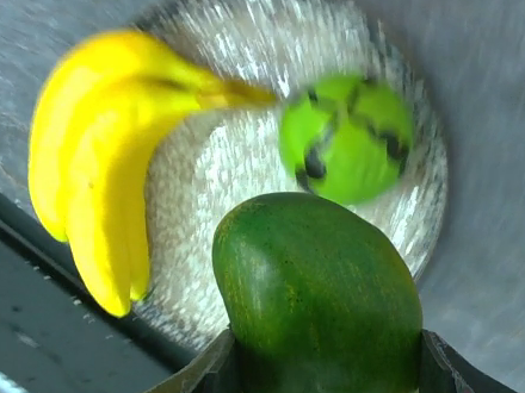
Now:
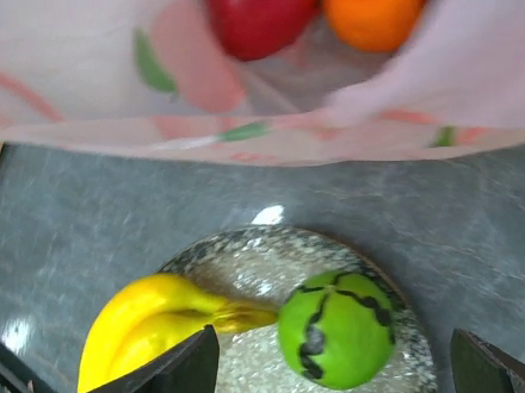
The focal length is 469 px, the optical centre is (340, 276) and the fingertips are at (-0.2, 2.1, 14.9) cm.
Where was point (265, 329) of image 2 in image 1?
[252, 111]
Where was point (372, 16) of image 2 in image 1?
out of view
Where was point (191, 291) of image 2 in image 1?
[168, 58]
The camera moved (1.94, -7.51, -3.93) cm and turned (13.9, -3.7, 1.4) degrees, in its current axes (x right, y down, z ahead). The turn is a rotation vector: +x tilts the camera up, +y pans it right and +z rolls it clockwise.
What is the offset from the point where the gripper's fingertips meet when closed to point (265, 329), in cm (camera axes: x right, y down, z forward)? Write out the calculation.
Same point in image 1: (252, 111)
Lens distortion: small
Without the rotation = (252, 111) rotated by (-13.9, 3.7, -1.4) degrees = (284, 234)
Disparity in y = 234 − 329 = -95 px
Pixels from centre = 234 − 276 = -42 px
Depth = (focal length × move down − pixels from centre × move ahead) / disparity = (469 × (-7.51) − (-42) × (-3.93)) / (-95) = (-3522.19 − 165.06) / (-95) = -3687.25 / (-95) = 38.8 cm
Right of the camera = (x − centre x) × depth / focal length = (265 − 340) × 38.8 / 469 = -6.2 cm
Down from the camera = (y − centre y) × depth / focal length = (329 − 276) × 38.8 / 469 = 4.4 cm
From the fingertips = (right, down, depth) − fingertips = (-6.2, 4.4, 38.8) − (-0.2, 2.1, 14.9) = (-6.0, 2.3, 23.9) cm
Between the fingers? no
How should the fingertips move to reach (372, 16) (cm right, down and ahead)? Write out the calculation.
Same point in image 1: out of view, so can't triangulate
Depth by eye ≈ 30.9 cm
Right of the camera ≈ 2.2 cm
Down from the camera ≈ -17.4 cm
From the fingertips = (right, down, depth) − fingertips = (2.2, -17.4, 30.9) − (-0.2, 2.1, 14.9) = (2.4, -19.5, 16.0) cm
Between the fingers? no
